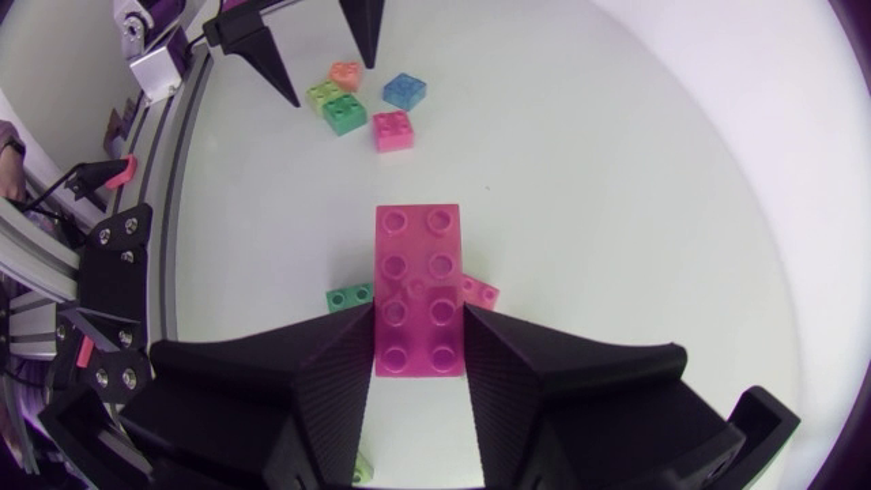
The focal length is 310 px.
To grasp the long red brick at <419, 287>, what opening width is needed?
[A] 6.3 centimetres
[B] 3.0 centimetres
B

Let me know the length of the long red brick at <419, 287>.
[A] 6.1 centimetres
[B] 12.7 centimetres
A

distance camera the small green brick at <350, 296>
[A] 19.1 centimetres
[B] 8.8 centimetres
A

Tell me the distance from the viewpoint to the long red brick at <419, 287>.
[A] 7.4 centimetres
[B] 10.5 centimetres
B

